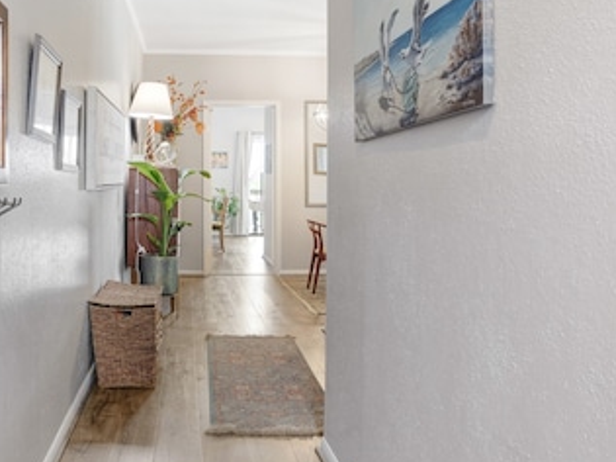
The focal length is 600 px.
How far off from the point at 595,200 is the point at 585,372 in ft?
0.80

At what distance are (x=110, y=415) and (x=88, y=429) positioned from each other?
0.16 meters

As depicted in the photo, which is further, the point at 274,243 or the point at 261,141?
the point at 261,141

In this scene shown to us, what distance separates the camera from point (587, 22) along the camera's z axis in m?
0.89

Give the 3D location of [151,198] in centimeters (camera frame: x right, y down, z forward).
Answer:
(-133, -27, 489)

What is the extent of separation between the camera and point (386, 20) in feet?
5.29

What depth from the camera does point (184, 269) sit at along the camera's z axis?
6.70 metres

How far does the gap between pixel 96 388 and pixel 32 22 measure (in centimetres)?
189

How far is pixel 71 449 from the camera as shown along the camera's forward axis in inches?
91.1

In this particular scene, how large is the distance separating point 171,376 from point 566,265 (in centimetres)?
263

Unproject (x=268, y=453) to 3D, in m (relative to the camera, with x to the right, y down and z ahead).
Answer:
(-0.17, 0.88, 2.46)

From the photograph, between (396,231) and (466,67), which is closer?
(466,67)

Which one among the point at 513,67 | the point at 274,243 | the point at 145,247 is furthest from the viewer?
the point at 274,243

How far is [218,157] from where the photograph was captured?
12.3 m

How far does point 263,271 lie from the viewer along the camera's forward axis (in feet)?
23.7

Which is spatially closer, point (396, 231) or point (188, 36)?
point (396, 231)

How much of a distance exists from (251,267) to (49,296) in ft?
17.9

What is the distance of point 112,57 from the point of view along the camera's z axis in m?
3.85

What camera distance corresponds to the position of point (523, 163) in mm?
1067

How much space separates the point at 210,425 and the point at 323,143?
468 centimetres

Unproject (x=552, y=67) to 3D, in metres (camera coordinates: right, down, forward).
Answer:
(0.36, -0.25, 0.98)

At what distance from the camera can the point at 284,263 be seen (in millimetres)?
6904

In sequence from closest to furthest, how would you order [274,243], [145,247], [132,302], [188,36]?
[132,302] < [145,247] < [188,36] < [274,243]
